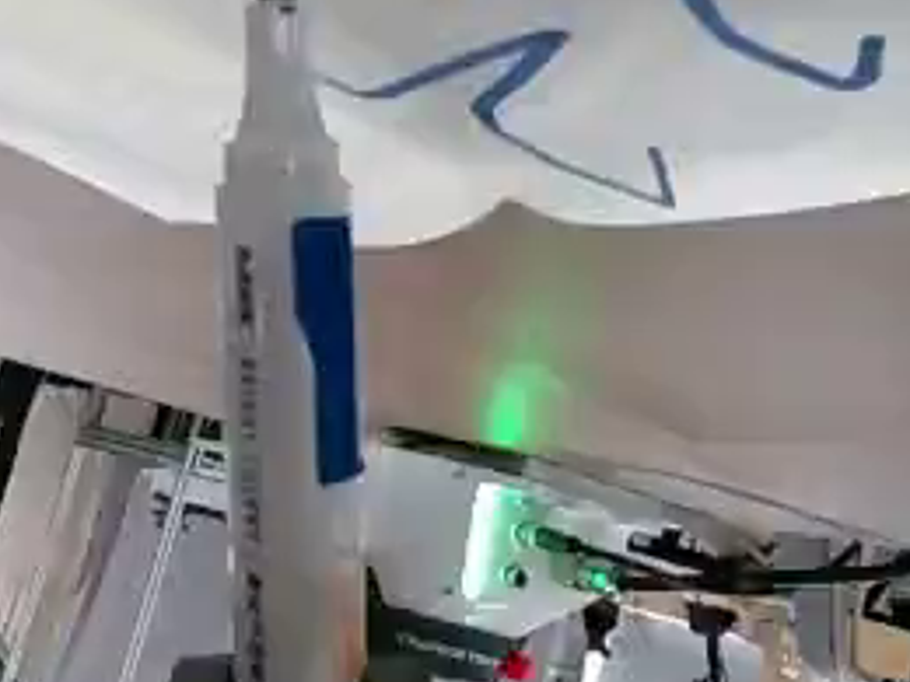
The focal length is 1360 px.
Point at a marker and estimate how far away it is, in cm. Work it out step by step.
Pixel: (285, 197)
Endpoints: (234, 503), (356, 499)
Size in pixels = √((356 − 234)² + (503 − 499)²) = 122 px
Physical size ≈ 1.2 cm
Depth = focal length × physical size / size in pixels = 1360 × 1.2 / 122 = 13.4 cm
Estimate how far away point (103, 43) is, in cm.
21.8
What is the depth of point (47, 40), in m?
0.223
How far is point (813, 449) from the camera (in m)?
0.506
